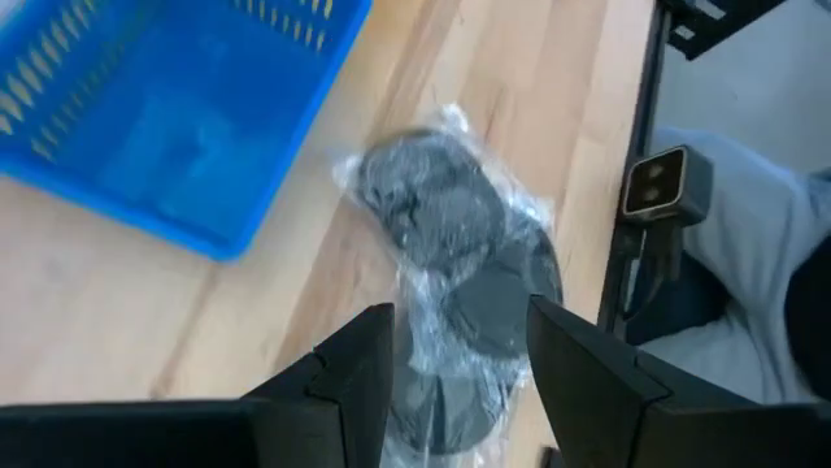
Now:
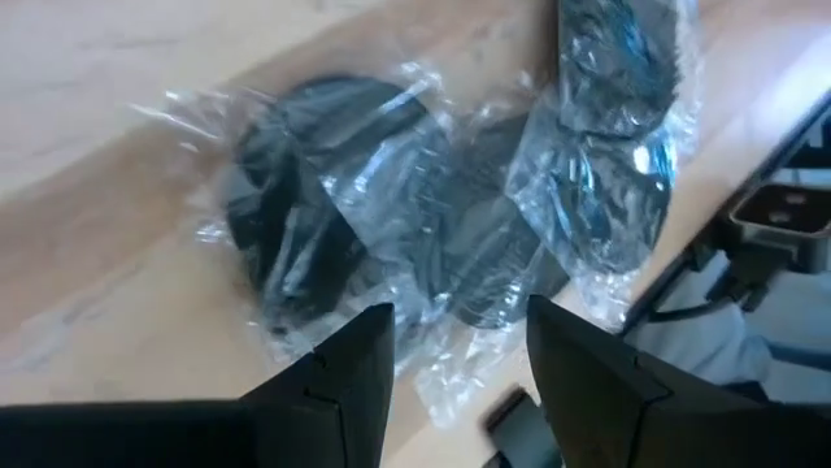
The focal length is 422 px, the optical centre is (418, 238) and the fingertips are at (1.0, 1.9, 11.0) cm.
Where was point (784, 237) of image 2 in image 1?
[665, 209]
